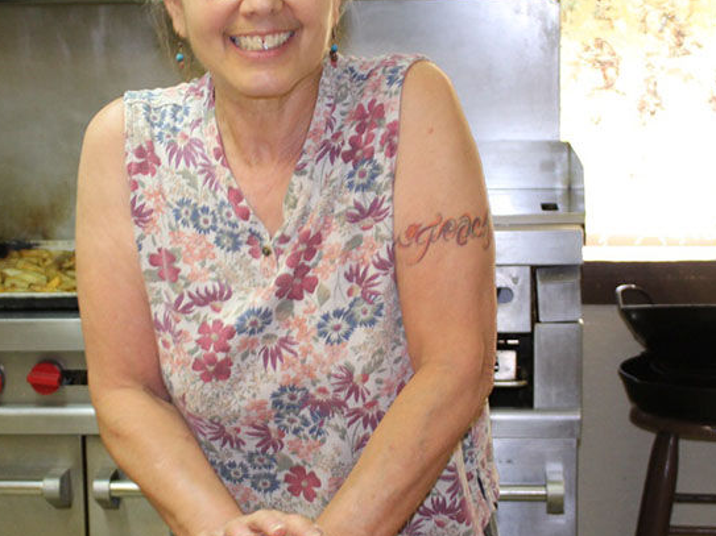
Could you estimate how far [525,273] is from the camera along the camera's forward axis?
2.32 m

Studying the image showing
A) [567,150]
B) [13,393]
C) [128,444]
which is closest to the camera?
[128,444]

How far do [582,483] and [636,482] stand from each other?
4.4 inches

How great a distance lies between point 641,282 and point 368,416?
4.60 ft

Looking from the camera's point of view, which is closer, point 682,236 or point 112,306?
point 112,306

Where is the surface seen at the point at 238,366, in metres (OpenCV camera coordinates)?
(-0.13, 0.11, 1.50)

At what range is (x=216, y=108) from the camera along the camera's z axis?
1.55 meters

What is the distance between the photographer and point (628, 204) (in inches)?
114

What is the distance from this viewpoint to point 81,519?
2.29m

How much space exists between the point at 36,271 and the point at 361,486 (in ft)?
4.06

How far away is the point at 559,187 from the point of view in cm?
277

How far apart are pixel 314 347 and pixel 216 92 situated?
0.30 meters

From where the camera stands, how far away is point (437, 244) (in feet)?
4.77

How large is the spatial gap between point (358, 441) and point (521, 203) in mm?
1325

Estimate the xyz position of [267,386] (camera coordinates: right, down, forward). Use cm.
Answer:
(-10, 13, 151)

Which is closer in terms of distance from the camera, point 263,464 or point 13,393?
point 263,464

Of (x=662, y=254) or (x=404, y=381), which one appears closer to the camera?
(x=404, y=381)

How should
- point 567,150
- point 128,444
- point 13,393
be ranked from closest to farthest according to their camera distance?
point 128,444 → point 13,393 → point 567,150

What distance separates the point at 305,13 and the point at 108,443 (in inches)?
20.1

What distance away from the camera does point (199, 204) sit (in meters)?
1.51

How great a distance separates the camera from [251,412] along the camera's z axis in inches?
59.9

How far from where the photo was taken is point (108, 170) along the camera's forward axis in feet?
5.00

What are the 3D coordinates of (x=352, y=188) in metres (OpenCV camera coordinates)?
(-0.01, -0.08, 1.49)
